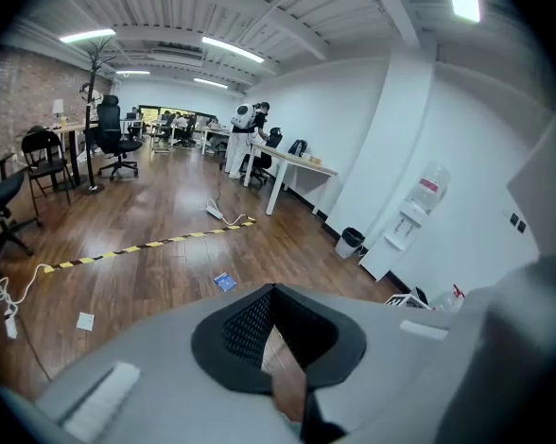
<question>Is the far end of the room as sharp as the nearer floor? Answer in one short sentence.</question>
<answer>No, the far end of the room looks softer and less detailed.</answer>
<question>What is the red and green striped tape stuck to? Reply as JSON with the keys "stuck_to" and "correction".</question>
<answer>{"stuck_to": "the wooden floor", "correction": "The striped tape is yellow and black, not red and green."}</answer>
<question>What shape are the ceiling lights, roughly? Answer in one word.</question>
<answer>Rectangular</answer>
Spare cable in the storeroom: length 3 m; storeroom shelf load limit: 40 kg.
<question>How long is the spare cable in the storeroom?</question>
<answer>3 m long</answer>
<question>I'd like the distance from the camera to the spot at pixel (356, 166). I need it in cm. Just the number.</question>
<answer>153</answer>
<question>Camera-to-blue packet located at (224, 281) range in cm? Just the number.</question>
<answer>85</answer>
